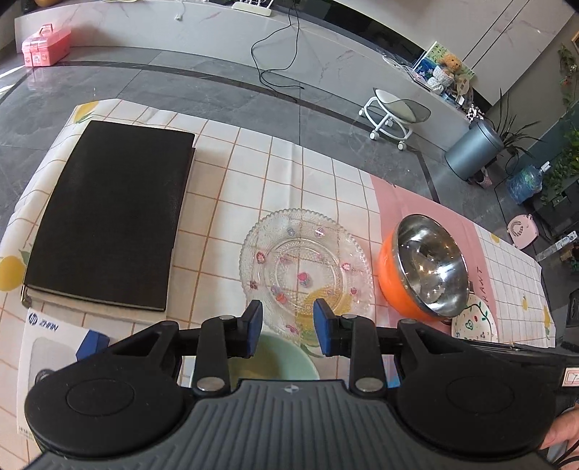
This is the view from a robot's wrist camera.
How far from the camera would you say the spot at pixel <333, 228> is? [inches]

Roughly 13.4 in.

What's the distance to the spot at pixel <263, 337> from the camera position? [inches]

Roughly 7.9 in.

Depth-wise, which is further back, the spot at pixel <292, 72> or the spot at pixel <436, 261>?

The spot at pixel <292, 72>.

How far away does the spot at pixel <359, 263> sit from the point where this was shot? [inches]

Roughly 12.9 in.

how far away is the spot at pixel <132, 140> from the camera in this shot
[inches]

Roughly 10.1 in.

How far away does the spot at pixel <460, 293> sit from the point where this was shot? [inches]

Roughly 11.0 in.

